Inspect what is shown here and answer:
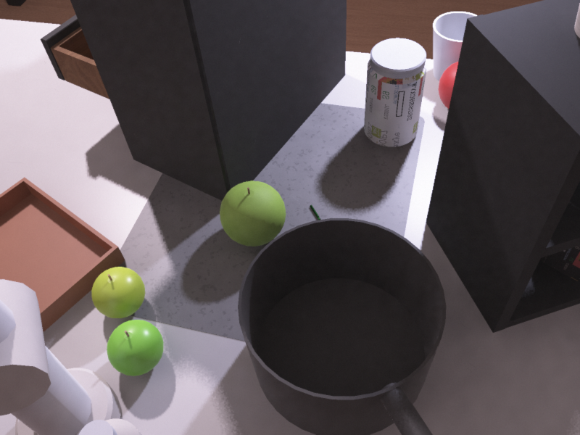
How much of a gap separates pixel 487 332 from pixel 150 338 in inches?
14.80

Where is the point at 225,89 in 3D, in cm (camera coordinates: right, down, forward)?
(-7.6, -14.9, 65.4)

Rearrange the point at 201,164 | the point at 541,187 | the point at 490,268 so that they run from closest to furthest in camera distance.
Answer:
the point at 541,187
the point at 490,268
the point at 201,164

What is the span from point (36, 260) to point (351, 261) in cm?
41.3

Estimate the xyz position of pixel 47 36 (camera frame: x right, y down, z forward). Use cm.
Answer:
(-33.8, -25.2, 78.0)

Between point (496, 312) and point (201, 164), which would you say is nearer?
point (496, 312)

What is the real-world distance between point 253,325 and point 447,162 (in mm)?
282

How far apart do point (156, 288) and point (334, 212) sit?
0.25 metres

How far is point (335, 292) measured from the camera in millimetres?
675

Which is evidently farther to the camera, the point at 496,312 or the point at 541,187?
the point at 496,312

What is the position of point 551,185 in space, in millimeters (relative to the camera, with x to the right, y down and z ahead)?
(212, -26, 454)

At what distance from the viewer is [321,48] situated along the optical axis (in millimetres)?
827

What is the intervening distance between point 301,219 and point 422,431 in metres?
0.36

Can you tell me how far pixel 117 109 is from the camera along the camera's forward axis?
765mm

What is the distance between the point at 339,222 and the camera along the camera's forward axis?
605mm

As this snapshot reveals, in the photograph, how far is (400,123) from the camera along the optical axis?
786mm

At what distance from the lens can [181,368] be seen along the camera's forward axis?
63.2 cm

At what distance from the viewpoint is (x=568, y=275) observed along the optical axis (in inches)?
25.76

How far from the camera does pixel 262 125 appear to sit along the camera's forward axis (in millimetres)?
766

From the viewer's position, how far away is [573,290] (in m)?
0.65

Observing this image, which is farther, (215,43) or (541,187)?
(215,43)

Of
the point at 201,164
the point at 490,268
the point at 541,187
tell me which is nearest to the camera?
the point at 541,187

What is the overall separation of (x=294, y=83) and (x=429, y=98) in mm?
236
